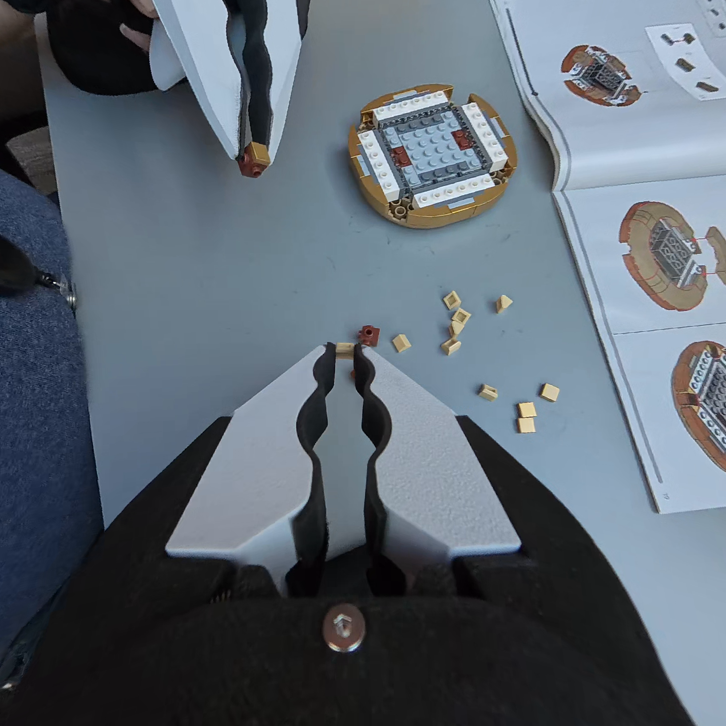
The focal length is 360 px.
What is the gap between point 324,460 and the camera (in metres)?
0.185

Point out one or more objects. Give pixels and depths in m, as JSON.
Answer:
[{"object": "open instruction booklet", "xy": [662, 229], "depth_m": 0.234}, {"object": "round gold-rimmed build", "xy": [431, 155], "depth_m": 0.229}]

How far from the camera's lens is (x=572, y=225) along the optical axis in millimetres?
232

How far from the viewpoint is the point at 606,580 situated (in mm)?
59

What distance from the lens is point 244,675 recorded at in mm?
43

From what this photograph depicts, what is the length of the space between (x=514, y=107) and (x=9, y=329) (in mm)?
333

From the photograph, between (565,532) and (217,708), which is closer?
(217,708)

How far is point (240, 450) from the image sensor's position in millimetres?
83

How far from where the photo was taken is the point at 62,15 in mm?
253

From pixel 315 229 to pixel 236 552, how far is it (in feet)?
0.673

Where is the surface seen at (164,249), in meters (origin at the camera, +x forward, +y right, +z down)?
(0.222, -0.124, -0.070)

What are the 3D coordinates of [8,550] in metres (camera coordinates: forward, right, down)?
(0.161, -0.171, 0.091)

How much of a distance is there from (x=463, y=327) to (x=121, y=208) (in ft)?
0.753

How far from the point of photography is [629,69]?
10.91 inches

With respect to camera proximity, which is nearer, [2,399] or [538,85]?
[2,399]

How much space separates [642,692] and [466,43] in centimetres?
37.2

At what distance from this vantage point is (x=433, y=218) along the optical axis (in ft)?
0.707

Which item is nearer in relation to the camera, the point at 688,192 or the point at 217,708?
the point at 217,708
